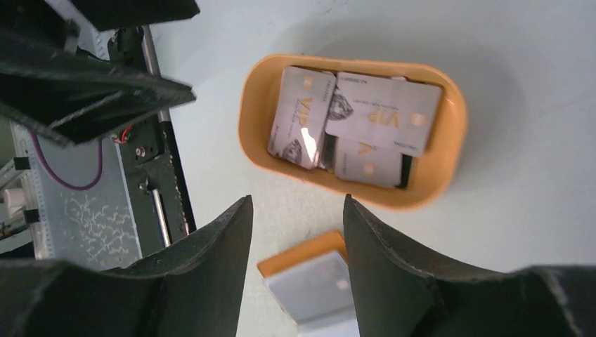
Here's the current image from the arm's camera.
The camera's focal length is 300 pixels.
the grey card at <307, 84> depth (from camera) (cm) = 27.4
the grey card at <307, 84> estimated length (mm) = 85
